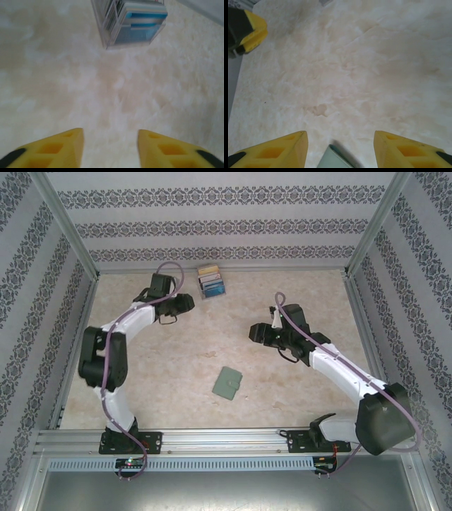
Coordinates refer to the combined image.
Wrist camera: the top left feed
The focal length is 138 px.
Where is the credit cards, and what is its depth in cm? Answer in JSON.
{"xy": [142, 21], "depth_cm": 20.2}
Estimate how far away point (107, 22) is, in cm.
20.9
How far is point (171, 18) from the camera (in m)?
0.318
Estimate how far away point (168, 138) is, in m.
0.075
